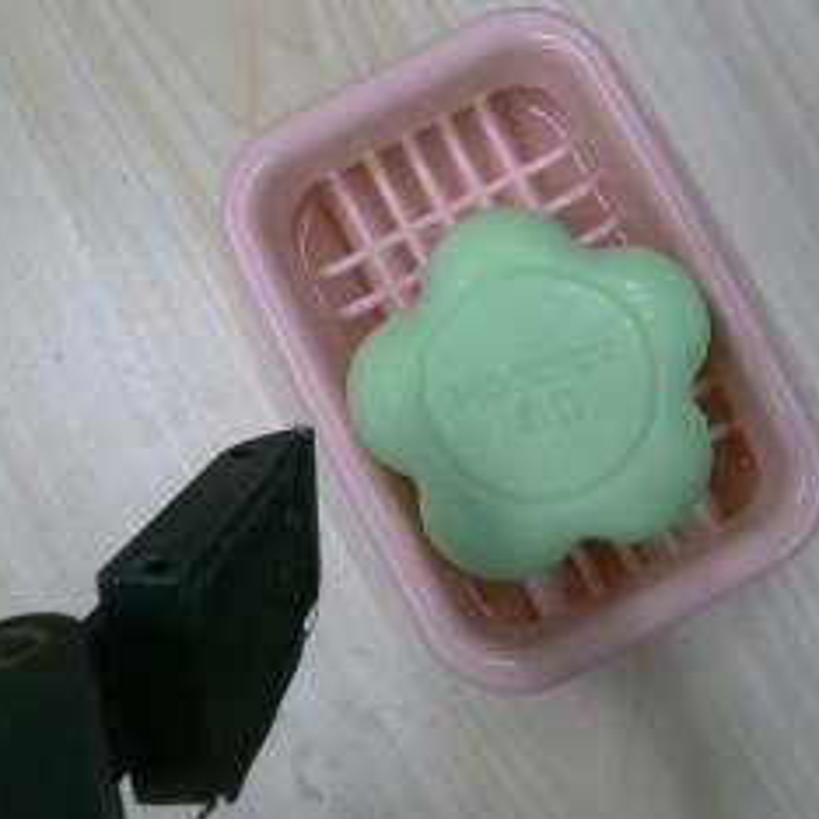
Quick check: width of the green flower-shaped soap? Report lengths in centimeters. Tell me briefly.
Around 5.8 cm, I'd say.
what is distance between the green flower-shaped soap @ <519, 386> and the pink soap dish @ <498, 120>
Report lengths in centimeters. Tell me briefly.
roughly 7.2 cm
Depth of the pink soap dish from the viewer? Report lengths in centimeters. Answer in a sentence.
Its depth is about 16.5 cm.
